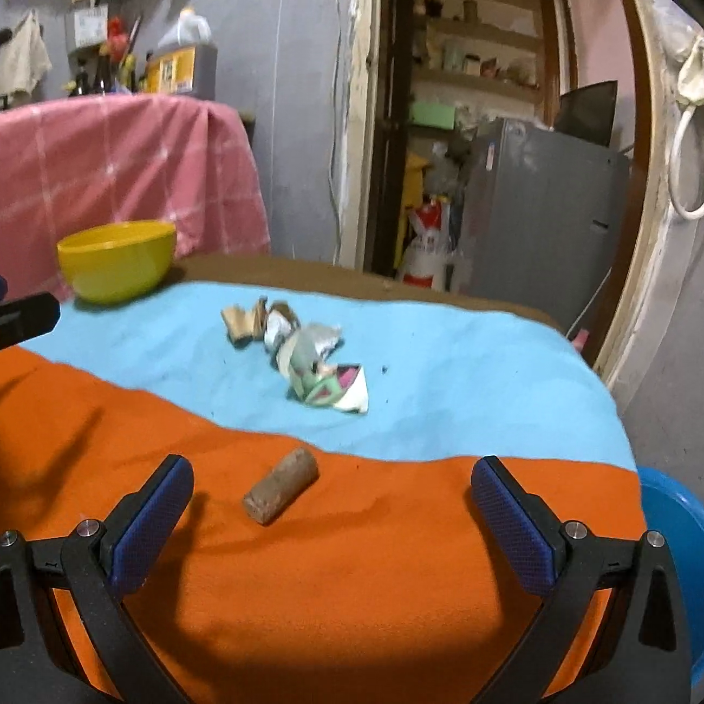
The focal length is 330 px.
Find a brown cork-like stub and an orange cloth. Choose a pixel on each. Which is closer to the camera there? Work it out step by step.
Brown cork-like stub: pixel (297, 470), depth ~ 13.2 cm
Orange cloth: pixel (378, 592), depth ~ 9.0 cm
Comparison: 9.0 < 13.2
Closer to the camera: orange cloth
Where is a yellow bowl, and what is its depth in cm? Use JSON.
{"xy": [110, 262], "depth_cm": 24.8}
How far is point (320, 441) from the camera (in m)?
0.16
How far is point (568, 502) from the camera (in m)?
0.10
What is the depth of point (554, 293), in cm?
92.2
